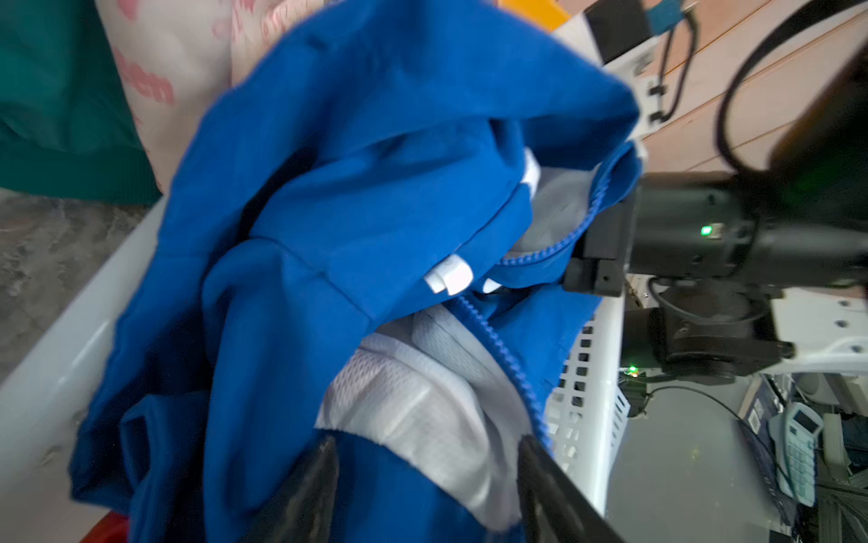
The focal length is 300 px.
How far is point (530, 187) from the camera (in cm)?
10.7
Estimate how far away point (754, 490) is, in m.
0.487
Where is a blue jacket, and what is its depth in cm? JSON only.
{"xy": [351, 172], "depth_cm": 8.9}
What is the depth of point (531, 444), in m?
0.087
